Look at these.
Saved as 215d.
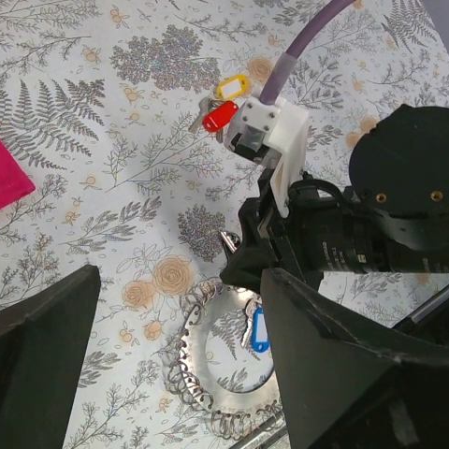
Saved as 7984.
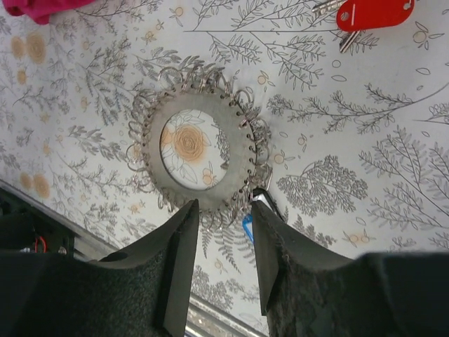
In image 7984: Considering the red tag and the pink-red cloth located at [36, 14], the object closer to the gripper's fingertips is the red tag.
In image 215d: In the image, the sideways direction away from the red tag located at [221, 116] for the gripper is left.
